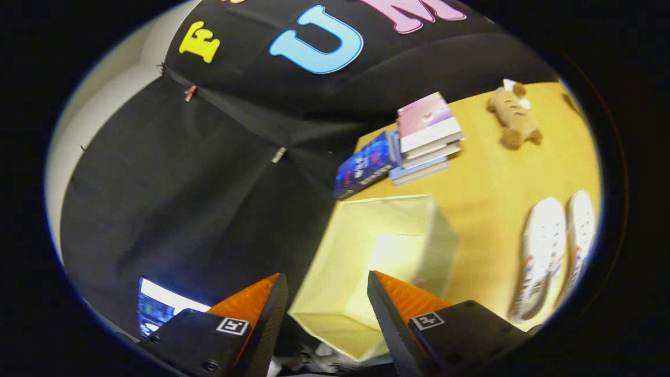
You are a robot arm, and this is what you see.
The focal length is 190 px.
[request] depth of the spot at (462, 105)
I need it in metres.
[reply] 0.506 m from the camera.
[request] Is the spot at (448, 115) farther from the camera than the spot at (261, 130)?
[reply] No
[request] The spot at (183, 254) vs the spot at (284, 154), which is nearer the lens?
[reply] The spot at (183, 254) is in front.
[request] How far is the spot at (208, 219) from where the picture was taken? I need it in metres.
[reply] 0.755 m.
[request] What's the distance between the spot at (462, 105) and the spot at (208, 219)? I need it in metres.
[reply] Approximately 1.199 m.
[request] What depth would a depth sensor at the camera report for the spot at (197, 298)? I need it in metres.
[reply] Roughly 0.575 m.
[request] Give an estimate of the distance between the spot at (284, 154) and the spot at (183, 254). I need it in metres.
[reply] 0.832 m or so.
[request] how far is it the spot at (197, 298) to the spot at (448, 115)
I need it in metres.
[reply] I'd say 1.253 m.
